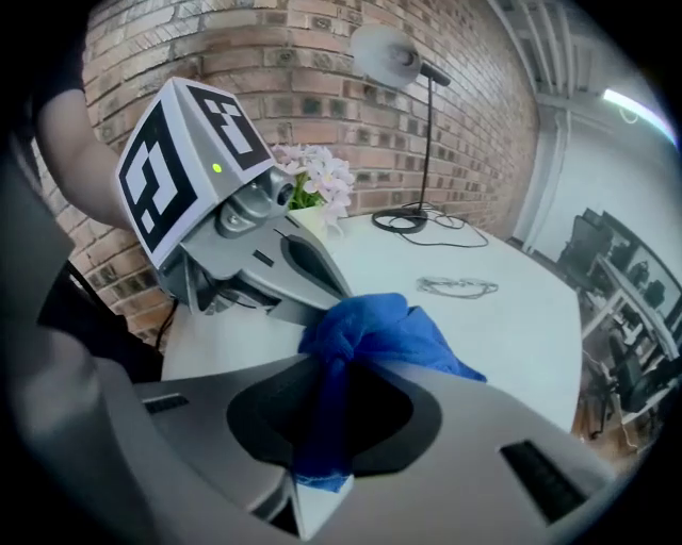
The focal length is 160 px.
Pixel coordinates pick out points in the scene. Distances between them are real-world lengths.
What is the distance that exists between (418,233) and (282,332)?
378 mm

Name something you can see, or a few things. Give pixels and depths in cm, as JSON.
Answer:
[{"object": "cloth", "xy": [373, 331], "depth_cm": 10.7}]

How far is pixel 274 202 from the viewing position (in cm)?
10.1

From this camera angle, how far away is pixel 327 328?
108 mm

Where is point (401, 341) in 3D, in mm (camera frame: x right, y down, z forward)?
(45, 51, 106)

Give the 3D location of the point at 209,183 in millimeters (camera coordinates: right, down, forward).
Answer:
(-44, -30, 41)

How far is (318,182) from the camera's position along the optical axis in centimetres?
23.6

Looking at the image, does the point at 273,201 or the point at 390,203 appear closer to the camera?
the point at 273,201

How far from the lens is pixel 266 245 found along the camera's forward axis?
96mm

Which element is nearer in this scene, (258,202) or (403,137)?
(258,202)

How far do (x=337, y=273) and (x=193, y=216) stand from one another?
0.378 ft

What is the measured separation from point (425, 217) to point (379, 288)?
0.340m

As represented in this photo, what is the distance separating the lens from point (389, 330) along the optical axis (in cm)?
10.8

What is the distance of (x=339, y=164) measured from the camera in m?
0.273

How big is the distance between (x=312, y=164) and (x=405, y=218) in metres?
0.326

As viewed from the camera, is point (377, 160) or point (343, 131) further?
point (377, 160)

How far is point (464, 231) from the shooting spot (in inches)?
16.17

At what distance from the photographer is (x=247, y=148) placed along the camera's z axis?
0.218 ft
